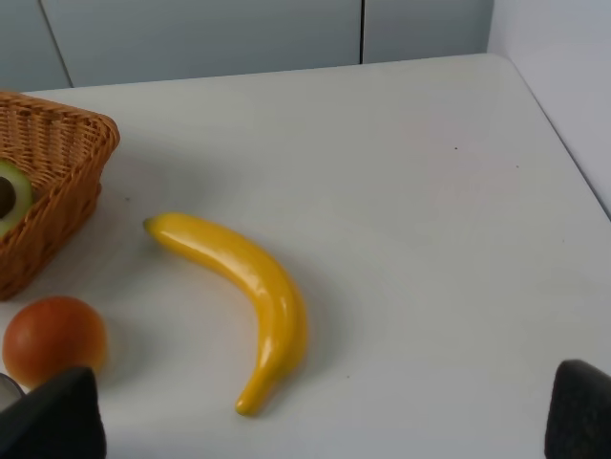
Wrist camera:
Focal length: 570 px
(1) Can you estimate how far point column 283, row 89 is from point column 568, row 247 in centimeters? Round it.
Solution: About 34 centimetres.
(2) Which is further off, point column 64, row 287 or point column 467, row 47?
Solution: Point column 467, row 47.
(3) Quick one: depth of point column 283, row 89 in centimeters? Round it.
Solution: About 65 centimetres.
(4) distance from camera to point column 568, row 247 in centimeters? Round it.
Solution: About 48 centimetres.
(5) Ranking point column 88, row 278 and point column 254, row 47 by distance from the camera, which comes out farther?
Solution: Point column 254, row 47.
(6) distance camera point column 385, row 128
(Unit: centimeters) Round it.
Solution: About 60 centimetres.
